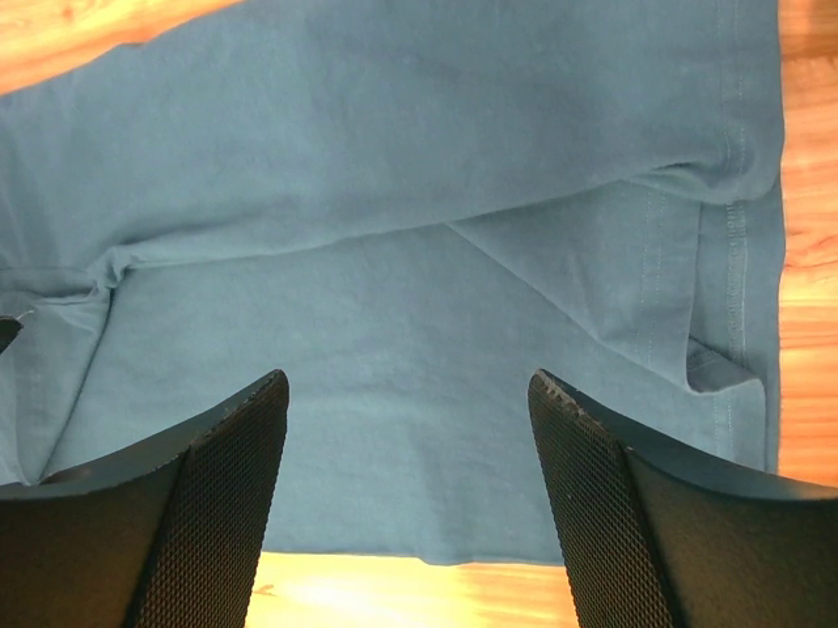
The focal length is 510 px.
1. how far from the cloth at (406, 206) are the gripper tips right now
(in millimeters)
141 millimetres
